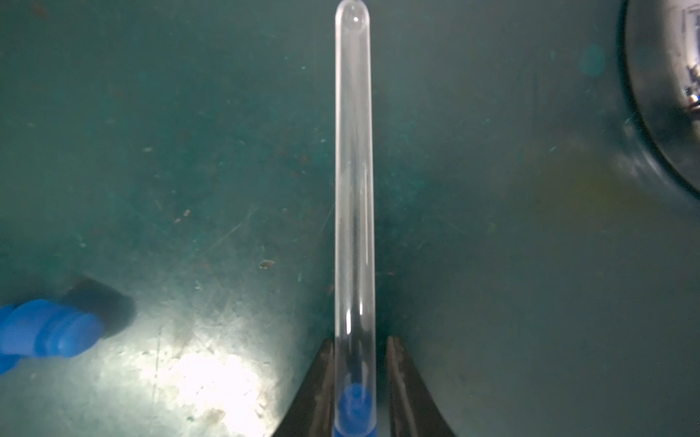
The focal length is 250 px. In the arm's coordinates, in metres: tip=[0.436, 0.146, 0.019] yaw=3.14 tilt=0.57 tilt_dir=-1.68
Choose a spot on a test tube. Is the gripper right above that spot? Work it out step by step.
Test tube: at (356, 354)
Where the gripper would land: (359, 351)
Gap right in the picture ~ -0.001 m
Gap up in the picture ~ -0.001 m
Picture right, in the arm's axes = (cos(yaw), sin(yaw)) = (cos(3.14), sin(3.14)) = (-1.000, 0.002)
Picture up, in the arm's axes = (-sin(yaw), cos(yaw)) = (-0.002, -1.000)
Move = gap right * picture right + gap up * picture up = -0.001 * (-1.000, 0.002) + (-0.001) * (-0.002, -1.000) = (0.001, 0.001) m
Goal = tip + move = (0.436, 0.146) + (0.001, 0.001) = (0.437, 0.147) m
Length of the move = sqrt(0.001**2 + 0.001**2) = 0.001 m
Lined up (within 0.02 m)? 0.001 < 0.02, so yes
